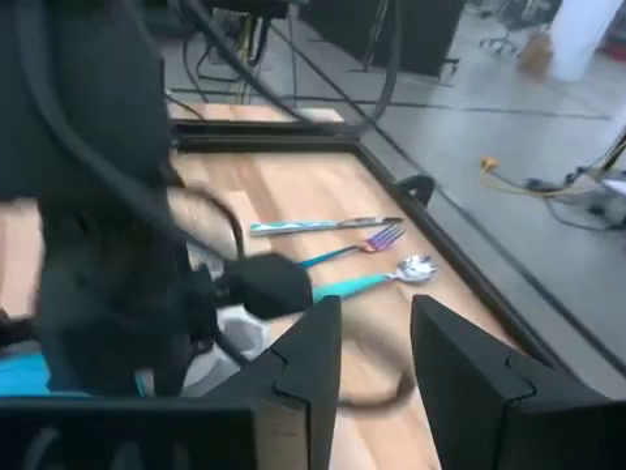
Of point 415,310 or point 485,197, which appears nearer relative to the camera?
point 415,310

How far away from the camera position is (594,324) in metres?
1.902

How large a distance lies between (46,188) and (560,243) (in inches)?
108.51

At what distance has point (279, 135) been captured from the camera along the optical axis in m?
0.729

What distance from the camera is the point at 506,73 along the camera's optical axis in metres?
5.081

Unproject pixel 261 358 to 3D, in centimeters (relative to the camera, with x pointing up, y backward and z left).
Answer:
(-2.1, -7.1, 0.9)

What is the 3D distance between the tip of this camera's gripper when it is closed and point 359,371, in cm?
31.5

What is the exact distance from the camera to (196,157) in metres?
0.641

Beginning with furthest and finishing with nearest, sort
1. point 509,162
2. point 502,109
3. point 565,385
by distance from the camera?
point 502,109 → point 509,162 → point 565,385

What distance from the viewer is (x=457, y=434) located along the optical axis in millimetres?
74

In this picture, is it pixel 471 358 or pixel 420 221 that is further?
pixel 420 221

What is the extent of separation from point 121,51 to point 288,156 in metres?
0.580

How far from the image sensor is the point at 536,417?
5.0 cm

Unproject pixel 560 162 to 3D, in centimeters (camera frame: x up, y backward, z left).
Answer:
(59.7, -337.9, -203.8)

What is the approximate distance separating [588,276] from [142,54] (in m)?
2.602

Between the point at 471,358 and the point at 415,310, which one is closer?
the point at 471,358

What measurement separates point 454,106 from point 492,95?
815 mm

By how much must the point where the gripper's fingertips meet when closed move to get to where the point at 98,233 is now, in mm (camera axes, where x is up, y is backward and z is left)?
(20, -52, 95)

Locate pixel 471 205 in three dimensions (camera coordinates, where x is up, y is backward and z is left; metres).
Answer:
(0.180, -2.558, -0.975)

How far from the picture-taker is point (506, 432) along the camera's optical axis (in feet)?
0.186

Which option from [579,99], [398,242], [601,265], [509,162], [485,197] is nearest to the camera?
[398,242]

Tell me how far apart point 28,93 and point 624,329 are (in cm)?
243.1

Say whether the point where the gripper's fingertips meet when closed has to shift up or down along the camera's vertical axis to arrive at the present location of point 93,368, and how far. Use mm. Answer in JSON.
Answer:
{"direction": "down", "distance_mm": 32}

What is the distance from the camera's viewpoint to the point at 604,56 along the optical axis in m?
4.648

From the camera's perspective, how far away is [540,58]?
16.111 ft

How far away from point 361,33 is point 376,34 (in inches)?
7.24

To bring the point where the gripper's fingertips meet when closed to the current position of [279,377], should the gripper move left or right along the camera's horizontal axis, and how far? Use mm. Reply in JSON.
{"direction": "left", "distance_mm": 21}
